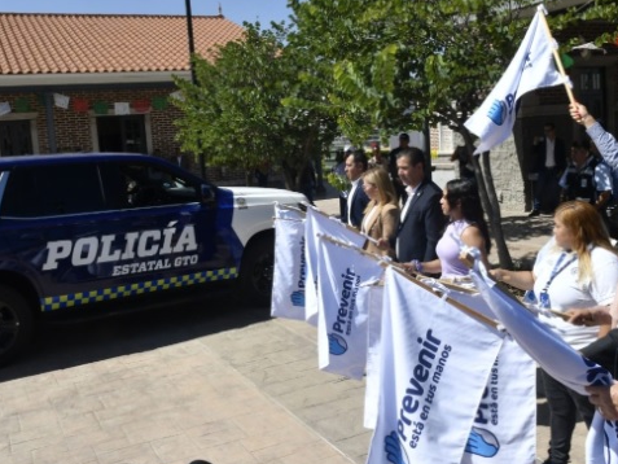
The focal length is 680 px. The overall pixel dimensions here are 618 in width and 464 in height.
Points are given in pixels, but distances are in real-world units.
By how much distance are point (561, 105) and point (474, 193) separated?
34.3 ft

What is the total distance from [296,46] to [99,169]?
3800 mm

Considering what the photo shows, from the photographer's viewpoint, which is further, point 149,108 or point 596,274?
point 149,108

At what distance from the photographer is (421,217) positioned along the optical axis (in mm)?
5082

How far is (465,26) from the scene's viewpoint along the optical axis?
688cm

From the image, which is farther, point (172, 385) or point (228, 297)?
point (228, 297)

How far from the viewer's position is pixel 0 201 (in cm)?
637

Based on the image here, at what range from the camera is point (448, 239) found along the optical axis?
14.9 feet

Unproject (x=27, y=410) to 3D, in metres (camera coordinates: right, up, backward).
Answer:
(-2.24, -1.41, -5.40)

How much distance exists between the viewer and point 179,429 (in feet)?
16.0

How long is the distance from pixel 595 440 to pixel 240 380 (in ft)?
11.2

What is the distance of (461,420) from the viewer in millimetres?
3002

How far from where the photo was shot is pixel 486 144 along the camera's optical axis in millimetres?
4477

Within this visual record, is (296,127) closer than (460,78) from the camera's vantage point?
No

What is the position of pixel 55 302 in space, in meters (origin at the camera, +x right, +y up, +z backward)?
(-2.47, -0.68, -6.56)

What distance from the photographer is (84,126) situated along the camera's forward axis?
67.0ft

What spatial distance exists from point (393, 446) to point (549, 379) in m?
1.06

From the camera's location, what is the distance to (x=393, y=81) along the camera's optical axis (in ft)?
21.5

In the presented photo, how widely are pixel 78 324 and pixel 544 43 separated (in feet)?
19.6

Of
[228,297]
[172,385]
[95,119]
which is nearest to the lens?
[172,385]

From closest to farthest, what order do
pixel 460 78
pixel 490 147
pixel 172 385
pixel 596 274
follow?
1. pixel 596 274
2. pixel 490 147
3. pixel 172 385
4. pixel 460 78

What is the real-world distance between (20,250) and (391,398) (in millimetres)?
4442

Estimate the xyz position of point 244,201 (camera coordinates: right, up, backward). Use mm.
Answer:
(-740, 350, -7691)
